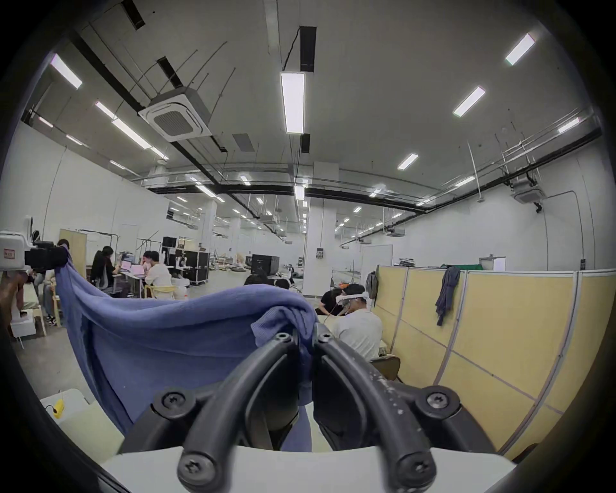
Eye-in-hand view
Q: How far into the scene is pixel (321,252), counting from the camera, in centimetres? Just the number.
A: 639.3
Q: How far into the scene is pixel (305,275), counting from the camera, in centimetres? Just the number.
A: 643.6
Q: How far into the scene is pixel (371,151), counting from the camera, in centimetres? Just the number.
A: 552.2
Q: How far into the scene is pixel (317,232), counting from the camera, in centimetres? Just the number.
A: 656.7
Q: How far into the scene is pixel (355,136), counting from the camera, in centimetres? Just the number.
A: 491.8
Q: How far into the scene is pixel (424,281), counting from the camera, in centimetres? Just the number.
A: 168.9
